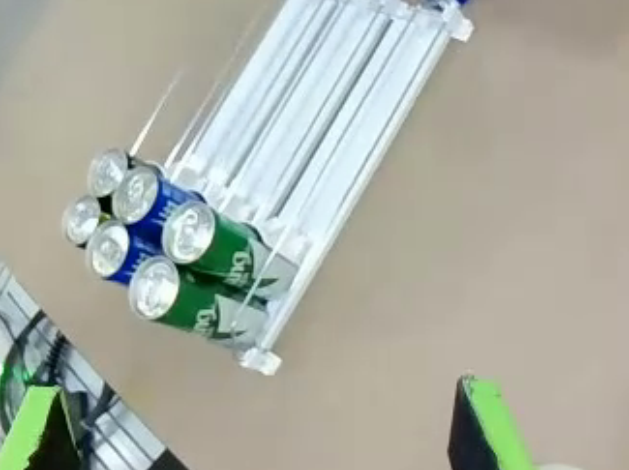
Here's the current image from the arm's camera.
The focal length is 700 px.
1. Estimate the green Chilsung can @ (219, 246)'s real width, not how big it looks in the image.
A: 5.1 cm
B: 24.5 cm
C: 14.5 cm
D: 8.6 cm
A
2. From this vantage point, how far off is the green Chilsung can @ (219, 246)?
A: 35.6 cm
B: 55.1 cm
B
